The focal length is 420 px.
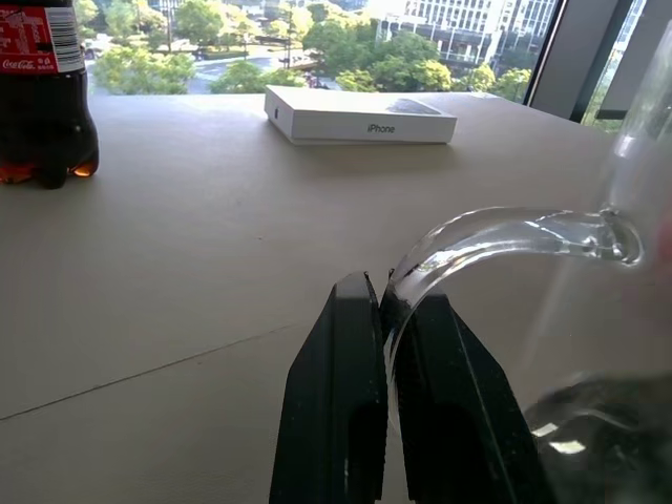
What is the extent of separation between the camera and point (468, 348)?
7.0 cm

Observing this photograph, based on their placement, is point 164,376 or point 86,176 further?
point 86,176

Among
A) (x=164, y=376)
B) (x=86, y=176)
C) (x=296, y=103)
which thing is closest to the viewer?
(x=164, y=376)

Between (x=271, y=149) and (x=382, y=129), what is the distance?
114mm

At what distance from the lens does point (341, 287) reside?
0.274 ft

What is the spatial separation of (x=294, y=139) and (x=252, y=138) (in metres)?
0.036

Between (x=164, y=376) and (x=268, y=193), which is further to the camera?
(x=268, y=193)

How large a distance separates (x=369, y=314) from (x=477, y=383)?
0.072 feet

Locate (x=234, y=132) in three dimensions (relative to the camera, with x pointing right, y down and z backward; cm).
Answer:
(-9.2, -10.5, -35.8)

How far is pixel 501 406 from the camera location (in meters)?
0.062

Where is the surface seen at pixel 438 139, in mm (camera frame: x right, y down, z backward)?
(96, -114, -410)

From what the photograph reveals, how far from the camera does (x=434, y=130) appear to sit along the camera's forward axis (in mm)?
413

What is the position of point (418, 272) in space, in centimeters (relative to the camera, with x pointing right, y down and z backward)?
(1.6, 0.4, -8.6)

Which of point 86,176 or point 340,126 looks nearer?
point 86,176

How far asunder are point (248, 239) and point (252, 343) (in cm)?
7.7

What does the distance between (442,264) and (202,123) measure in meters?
0.338

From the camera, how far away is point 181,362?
0.457 feet

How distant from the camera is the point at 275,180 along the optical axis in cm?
28.4

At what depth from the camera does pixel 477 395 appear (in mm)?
63

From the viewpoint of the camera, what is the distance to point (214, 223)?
22.4 cm

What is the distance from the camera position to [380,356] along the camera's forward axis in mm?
68

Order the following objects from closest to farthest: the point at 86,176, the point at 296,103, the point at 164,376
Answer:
1. the point at 164,376
2. the point at 86,176
3. the point at 296,103
